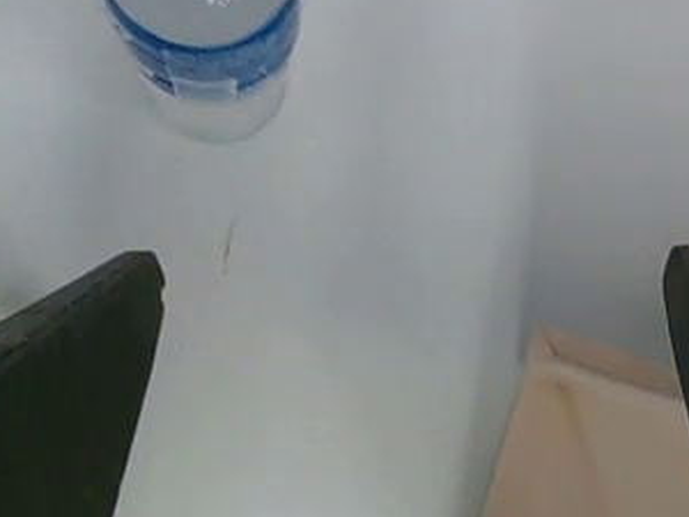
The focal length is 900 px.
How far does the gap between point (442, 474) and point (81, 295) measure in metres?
0.32

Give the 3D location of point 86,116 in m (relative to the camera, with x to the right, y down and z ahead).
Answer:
(-0.117, -0.065, 0.413)

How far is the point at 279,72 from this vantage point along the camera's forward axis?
32.5 cm

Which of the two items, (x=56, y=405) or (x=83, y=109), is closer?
(x=56, y=405)

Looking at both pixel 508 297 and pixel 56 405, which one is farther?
pixel 508 297

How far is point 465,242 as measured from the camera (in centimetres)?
43.0

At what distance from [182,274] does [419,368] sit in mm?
117

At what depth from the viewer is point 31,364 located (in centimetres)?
10.6

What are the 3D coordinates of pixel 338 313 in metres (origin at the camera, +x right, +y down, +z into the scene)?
(-0.002, 0.025, 0.422)

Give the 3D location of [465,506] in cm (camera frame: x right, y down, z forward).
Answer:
(5.6, 11.4, 42.5)

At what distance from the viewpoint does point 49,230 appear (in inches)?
16.12

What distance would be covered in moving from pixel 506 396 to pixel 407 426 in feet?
0.16

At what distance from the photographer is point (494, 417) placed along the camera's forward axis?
42.8cm

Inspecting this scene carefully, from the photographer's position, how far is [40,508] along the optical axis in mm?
110

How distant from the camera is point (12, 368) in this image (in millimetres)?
102

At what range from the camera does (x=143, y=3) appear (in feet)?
0.83

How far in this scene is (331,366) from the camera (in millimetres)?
421

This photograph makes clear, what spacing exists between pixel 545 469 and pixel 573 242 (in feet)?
0.35

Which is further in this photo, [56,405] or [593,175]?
[593,175]

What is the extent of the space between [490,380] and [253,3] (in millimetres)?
237

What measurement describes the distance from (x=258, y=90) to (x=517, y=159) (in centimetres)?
15.9
